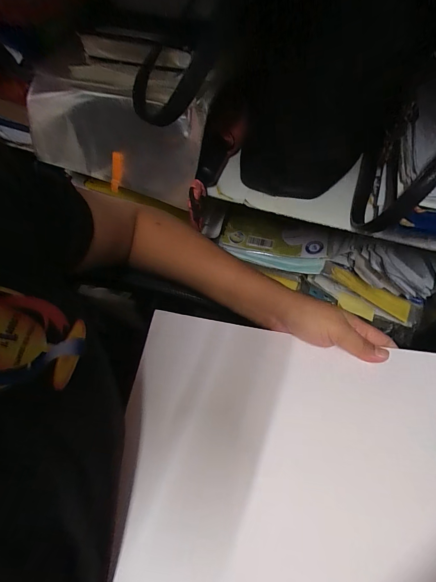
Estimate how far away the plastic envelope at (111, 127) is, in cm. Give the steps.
Edge pixels: (28, 120), (199, 158)
Actual size ≈ 25.7 cm
Size in pixels = sqrt((199 - 28)^2 + (158 - 120)^2) = 175 px
Focal length ≈ 320 px
Depth = focal length * actual size / size in pixels = 320 * 25.7 / 175 = 47.0 cm
